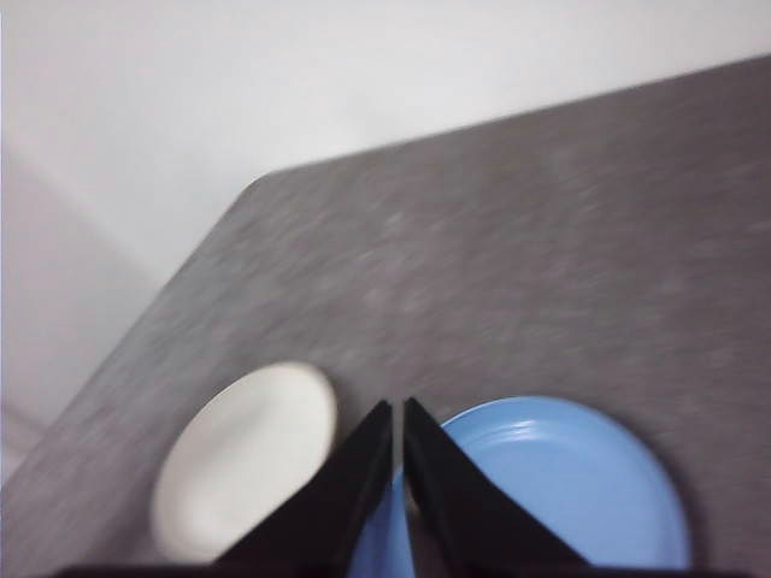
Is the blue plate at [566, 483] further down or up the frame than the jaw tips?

Down

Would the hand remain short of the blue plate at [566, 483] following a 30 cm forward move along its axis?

No

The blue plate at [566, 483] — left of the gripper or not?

No

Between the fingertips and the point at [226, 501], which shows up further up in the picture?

The fingertips

